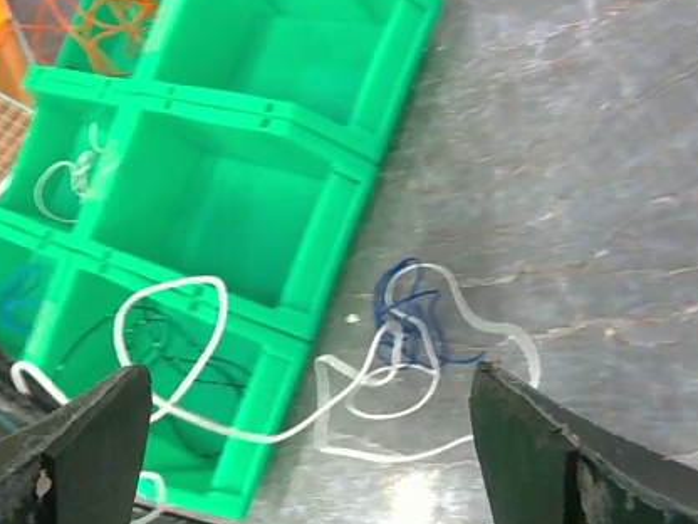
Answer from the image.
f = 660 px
### How far back from the lens is pixel (618, 229)?
A) 104 mm
B) 55 mm
C) 377 mm
D) 198 mm
C

### How far does pixel (242, 160) lie from the point of view of this shot?
A) 506 mm
B) 273 mm
A

### Depth to pixel (524, 83), please.
A) 1044 mm
B) 426 mm
C) 667 mm
B

### What's the camera depth reading for pixel (86, 282)?
A) 458 mm
B) 295 mm
C) 711 mm
D) 1103 mm
A

### Give me the direct distance from pixel (618, 229) to pixel (650, 68).
A) 186 mm
B) 98 mm
C) 27 mm
D) 52 mm
B

